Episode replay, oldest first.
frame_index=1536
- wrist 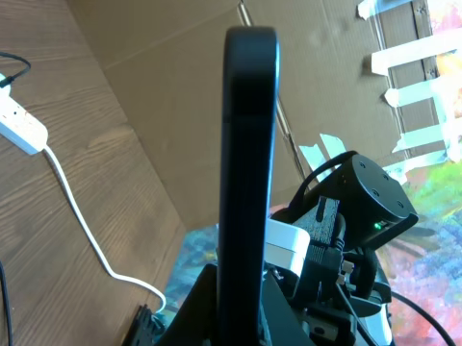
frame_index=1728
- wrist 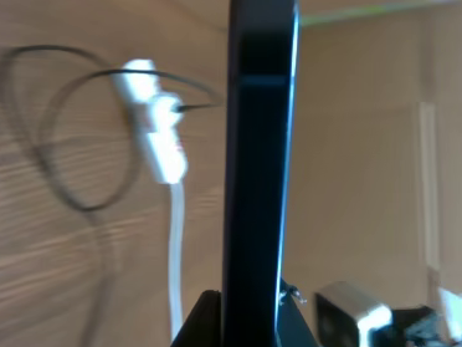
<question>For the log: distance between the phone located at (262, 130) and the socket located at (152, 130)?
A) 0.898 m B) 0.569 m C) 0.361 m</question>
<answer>B</answer>
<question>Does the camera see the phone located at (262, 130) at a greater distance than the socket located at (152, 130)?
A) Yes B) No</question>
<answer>B</answer>
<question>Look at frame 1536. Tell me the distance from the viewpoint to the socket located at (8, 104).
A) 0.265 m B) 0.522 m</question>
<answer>B</answer>
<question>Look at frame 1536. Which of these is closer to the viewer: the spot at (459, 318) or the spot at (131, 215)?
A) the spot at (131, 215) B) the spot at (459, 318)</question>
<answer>A</answer>
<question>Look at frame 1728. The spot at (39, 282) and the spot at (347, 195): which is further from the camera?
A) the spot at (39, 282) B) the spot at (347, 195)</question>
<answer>B</answer>
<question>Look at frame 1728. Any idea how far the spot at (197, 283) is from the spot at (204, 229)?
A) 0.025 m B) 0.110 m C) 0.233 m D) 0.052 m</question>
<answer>B</answer>
